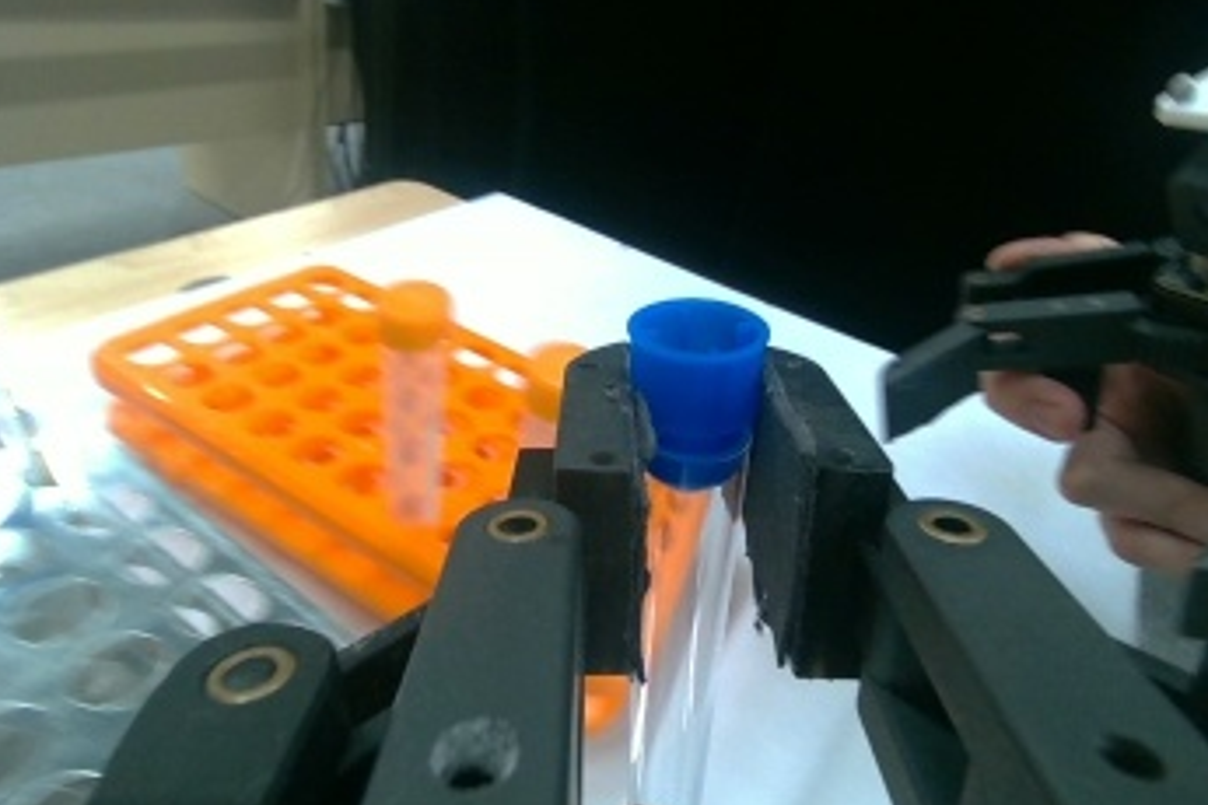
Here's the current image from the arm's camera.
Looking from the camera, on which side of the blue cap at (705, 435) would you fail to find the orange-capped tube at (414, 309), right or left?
right
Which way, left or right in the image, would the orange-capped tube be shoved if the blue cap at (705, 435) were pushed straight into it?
left
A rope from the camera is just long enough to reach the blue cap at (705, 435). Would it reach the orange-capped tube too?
no
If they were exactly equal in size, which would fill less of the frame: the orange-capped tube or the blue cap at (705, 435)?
the orange-capped tube
